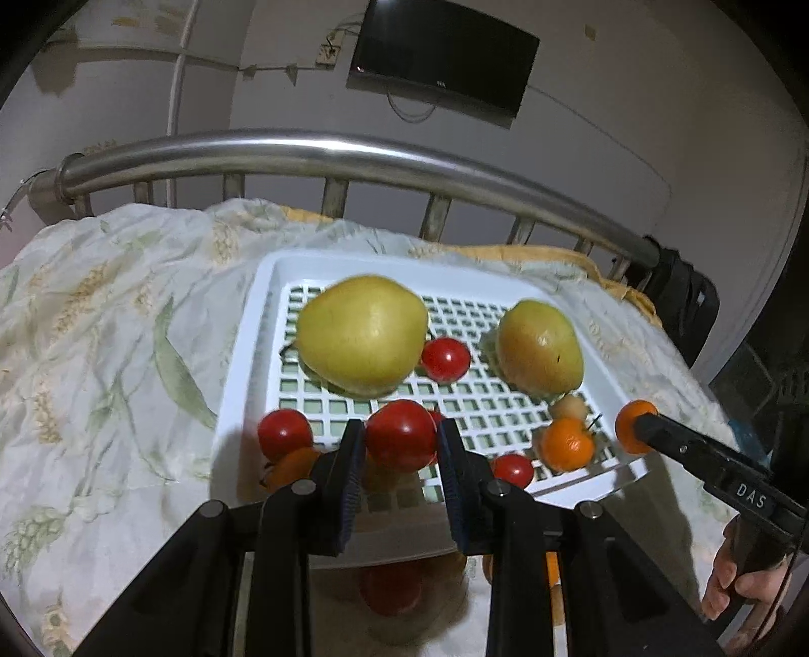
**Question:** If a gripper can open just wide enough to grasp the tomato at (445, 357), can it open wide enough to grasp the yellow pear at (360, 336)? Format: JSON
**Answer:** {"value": "no"}

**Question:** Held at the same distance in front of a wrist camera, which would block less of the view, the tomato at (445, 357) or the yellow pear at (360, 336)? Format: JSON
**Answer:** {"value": "the tomato"}

